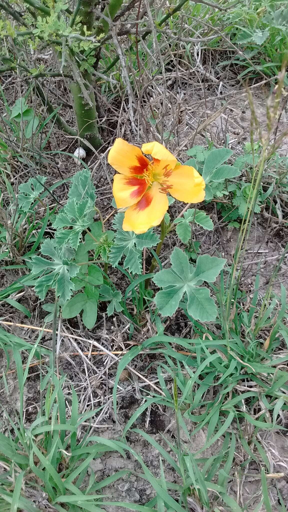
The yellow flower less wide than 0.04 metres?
no

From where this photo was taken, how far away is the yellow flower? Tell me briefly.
I'd estimate 0.308 metres.

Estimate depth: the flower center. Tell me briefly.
Maybe 0.309 metres.

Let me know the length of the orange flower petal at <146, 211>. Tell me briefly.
About 0.039 metres.

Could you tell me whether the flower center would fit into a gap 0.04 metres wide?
yes

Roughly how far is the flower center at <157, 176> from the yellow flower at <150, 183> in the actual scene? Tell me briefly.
Straight line: 0.008 metres.

